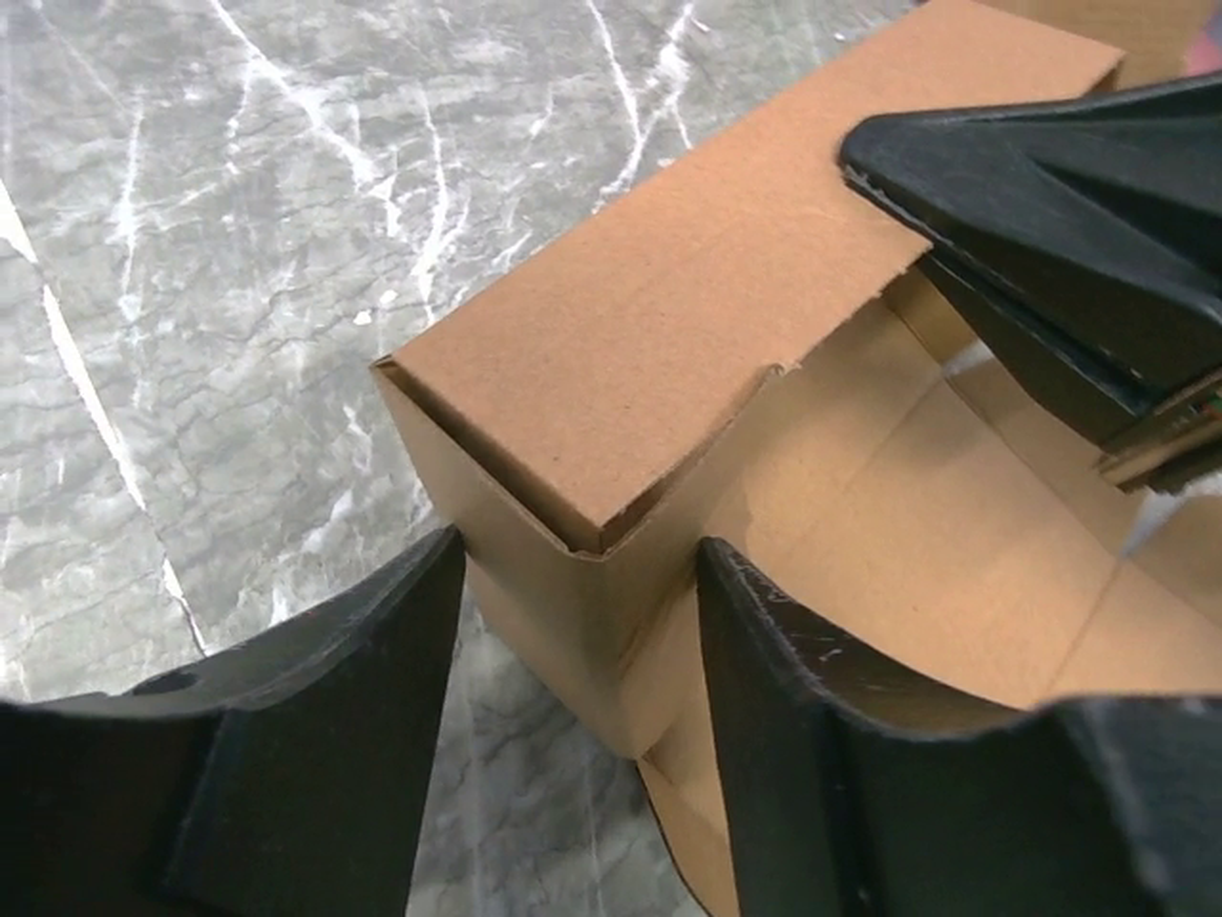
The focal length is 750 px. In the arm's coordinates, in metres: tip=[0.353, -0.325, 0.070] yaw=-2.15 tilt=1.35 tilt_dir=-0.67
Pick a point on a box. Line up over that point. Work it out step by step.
Box: at (611, 363)
Going straight down, the gripper lands at: (578, 552)
Error right in the image: about -0.008 m (measured in the arm's xy plane; from this camera angle, the point appears right of the landing spot)
Error up in the image: about 0.019 m
Image right, in the arm's axes = (cos(yaw), sin(yaw)) = (cos(-2.15), sin(-2.15)) = (-0.547, -0.837)
Image up, in the arm's axes = (-sin(yaw), cos(yaw)) = (0.837, -0.547)
Move = error right * image right + error up * image up = -0.008 * (-0.547, -0.837) + 0.019 * (0.837, -0.547) = (0.020, -0.004) m
Target = tip + move = (0.353, -0.325) + (0.020, -0.004) = (0.373, -0.329) m
Length of the move = sqrt(0.020^2 + (-0.004)^2) = 0.02040 m
Lined up to begin with (within 0.02 m)? 0.02040 >= 0.02, so no
